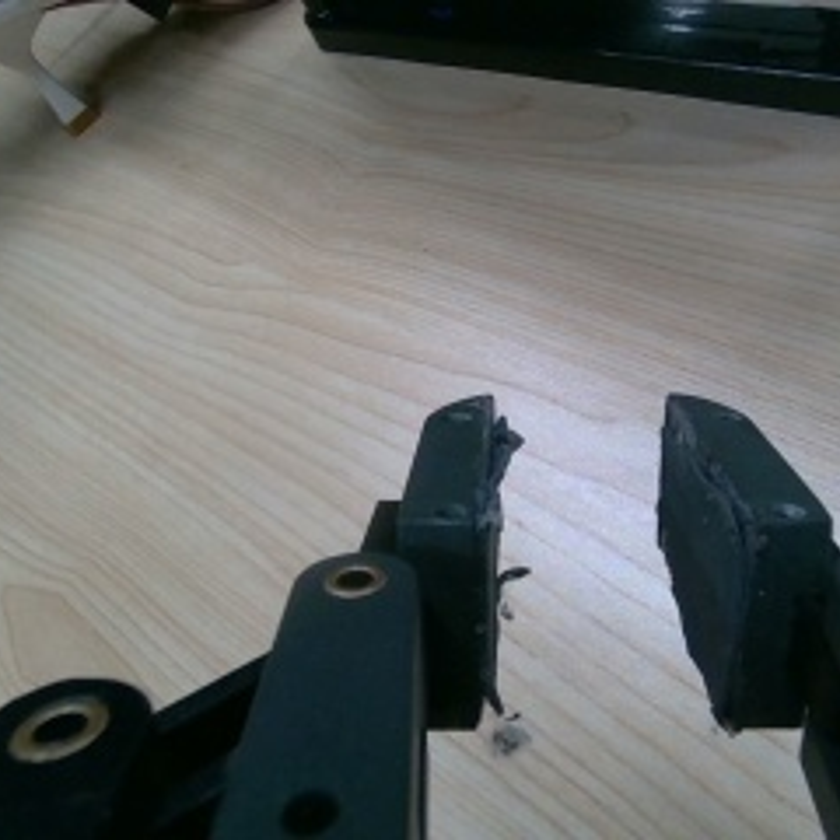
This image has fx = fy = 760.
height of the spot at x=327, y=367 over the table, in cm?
It's 0.0 cm up.
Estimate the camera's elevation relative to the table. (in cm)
The camera is at 16.5 cm.
